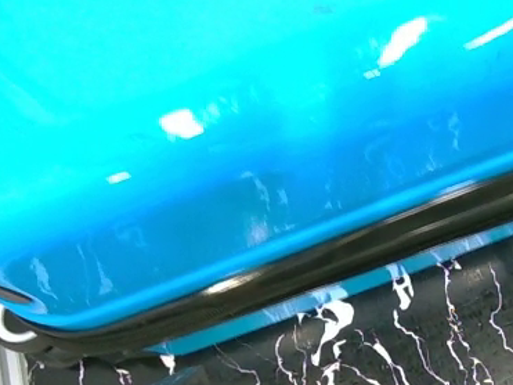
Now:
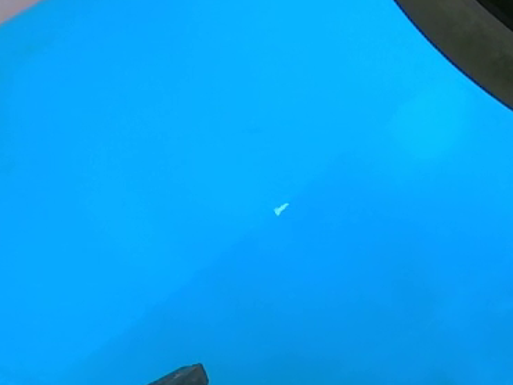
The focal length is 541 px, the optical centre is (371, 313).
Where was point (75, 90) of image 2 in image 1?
out of view
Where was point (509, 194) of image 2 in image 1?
out of view
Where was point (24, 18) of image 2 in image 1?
out of view
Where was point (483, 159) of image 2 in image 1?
out of view
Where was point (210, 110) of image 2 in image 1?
out of view
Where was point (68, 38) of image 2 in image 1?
out of view
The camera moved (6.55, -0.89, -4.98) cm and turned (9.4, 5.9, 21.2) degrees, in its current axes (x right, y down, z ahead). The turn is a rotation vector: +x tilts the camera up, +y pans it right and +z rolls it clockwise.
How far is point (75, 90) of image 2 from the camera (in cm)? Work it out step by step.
In image 1: out of view, so can't triangulate
Estimated depth ≈ 25.7 cm
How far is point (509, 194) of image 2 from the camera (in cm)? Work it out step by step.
In image 1: out of view, so can't triangulate
Estimated depth ≈ 22.1 cm
